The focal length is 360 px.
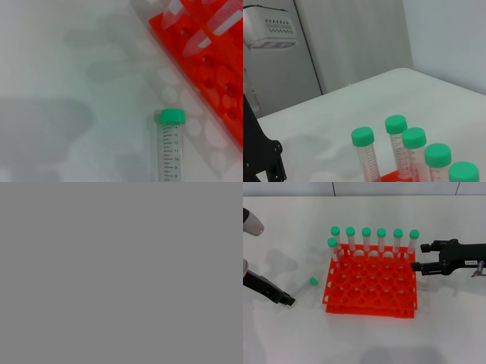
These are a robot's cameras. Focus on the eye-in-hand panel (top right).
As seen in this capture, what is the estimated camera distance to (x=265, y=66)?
229.6 centimetres

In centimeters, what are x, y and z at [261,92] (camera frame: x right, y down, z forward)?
(-66.1, 1.3, 235.9)

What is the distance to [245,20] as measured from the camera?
1.240 feet

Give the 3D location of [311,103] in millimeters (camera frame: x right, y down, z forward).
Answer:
(-114, 28, 791)

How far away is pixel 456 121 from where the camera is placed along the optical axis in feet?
1.950

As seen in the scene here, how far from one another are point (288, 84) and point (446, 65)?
5.748 ft

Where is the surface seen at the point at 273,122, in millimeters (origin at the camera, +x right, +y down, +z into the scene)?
(-181, 64, 732)

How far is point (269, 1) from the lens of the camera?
213.0 centimetres

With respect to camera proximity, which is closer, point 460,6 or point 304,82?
point 460,6

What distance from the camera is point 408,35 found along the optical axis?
0.848 metres

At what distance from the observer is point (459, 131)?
56.5cm

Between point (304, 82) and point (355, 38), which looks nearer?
point (355, 38)

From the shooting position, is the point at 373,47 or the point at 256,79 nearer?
the point at 373,47

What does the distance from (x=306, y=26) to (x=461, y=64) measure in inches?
62.31

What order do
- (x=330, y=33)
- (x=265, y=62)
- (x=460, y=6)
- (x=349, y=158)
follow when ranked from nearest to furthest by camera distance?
(x=349, y=158) → (x=460, y=6) → (x=330, y=33) → (x=265, y=62)

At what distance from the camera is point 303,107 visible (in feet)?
2.563

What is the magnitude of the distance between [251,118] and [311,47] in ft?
5.987

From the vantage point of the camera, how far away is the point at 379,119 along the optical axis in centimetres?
65.7

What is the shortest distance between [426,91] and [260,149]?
39.1cm

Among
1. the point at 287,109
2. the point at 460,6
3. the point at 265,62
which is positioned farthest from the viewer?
the point at 265,62

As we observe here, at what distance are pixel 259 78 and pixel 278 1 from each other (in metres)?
0.498

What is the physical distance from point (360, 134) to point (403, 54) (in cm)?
93.5

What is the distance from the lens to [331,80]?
2131 millimetres
